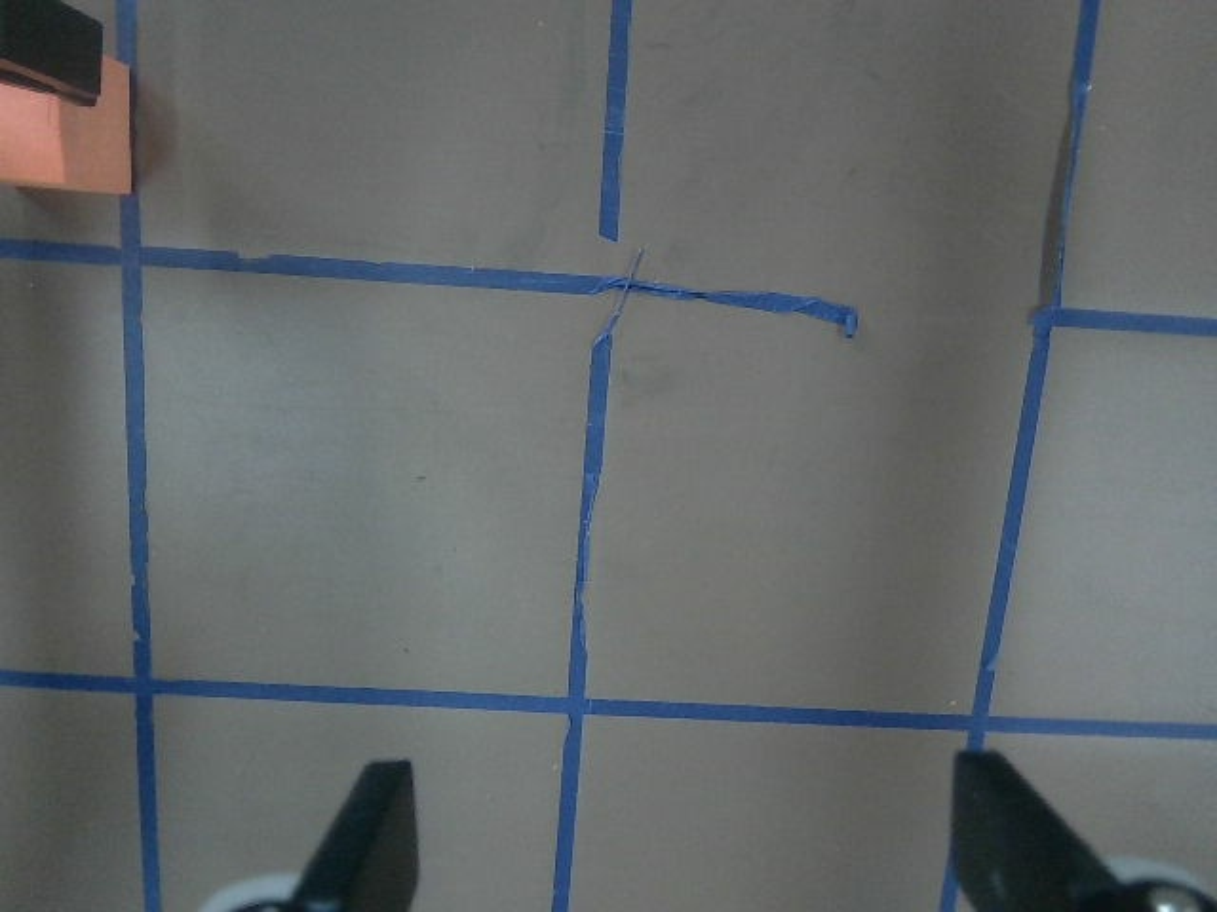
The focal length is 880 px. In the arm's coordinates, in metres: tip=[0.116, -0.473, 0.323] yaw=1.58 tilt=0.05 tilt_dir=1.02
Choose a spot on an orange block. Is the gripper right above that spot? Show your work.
Orange block: pixel (57, 143)
Going straight down, the gripper lands at: (614, 487)
Error right in the picture ≈ -0.243 m
Error up in the picture ≈ 0.170 m
Picture right, in the arm's axes = (cos(yaw), sin(yaw)) = (cos(1.58), sin(1.58)) = (-0.009, 1.000)
Picture up, in the arm's axes = (-sin(yaw), cos(yaw)) = (-1.000, -0.009)
Move = error right × picture right + error up × picture up = -0.243 × (-0.009, 1.000) + 0.170 × (-1.000, -0.009) = (-0.168, -0.245) m
Target = tip + move = (0.116, -0.473) + (-0.168, -0.245) = (-0.052, -0.718) m
Distance to move = √((-0.168)² + (-0.245)²) = 0.297 m
Lined up (within 0.02 m)? 0.297 ≥ 0.02, so no
